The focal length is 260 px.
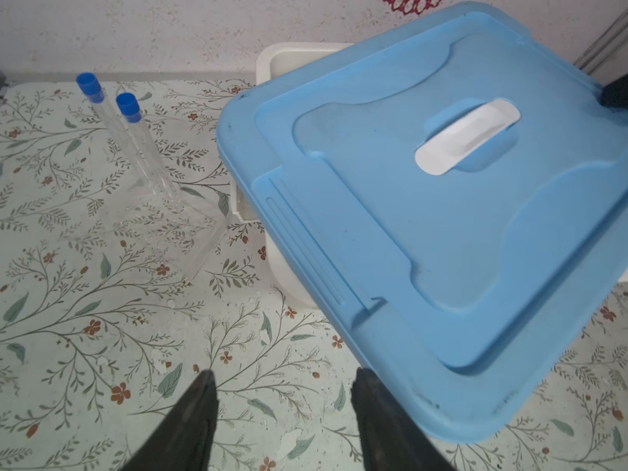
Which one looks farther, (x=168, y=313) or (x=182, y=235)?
(x=182, y=235)

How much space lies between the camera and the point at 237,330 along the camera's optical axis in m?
0.299

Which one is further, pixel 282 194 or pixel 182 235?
pixel 182 235

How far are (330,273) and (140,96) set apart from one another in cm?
47.1

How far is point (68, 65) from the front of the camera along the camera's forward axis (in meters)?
0.427

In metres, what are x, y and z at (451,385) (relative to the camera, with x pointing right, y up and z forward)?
(0.065, -0.066, 0.133)

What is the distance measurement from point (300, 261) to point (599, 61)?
87.6 cm

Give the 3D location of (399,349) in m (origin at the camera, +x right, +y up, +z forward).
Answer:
(0.041, -0.053, 0.135)

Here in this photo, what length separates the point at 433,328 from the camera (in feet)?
0.479

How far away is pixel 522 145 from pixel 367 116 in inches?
4.71

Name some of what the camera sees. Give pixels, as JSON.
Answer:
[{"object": "see-through tube holder", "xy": [174, 228]}]

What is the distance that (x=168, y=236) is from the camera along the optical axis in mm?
329

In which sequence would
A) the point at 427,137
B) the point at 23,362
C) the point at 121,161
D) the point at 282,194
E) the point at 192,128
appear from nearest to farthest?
the point at 282,194 → the point at 427,137 → the point at 23,362 → the point at 121,161 → the point at 192,128

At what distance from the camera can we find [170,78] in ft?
1.497

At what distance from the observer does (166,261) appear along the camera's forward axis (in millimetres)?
316

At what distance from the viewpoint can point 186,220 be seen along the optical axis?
34.2cm

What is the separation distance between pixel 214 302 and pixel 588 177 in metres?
0.351

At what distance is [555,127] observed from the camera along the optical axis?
0.757 feet
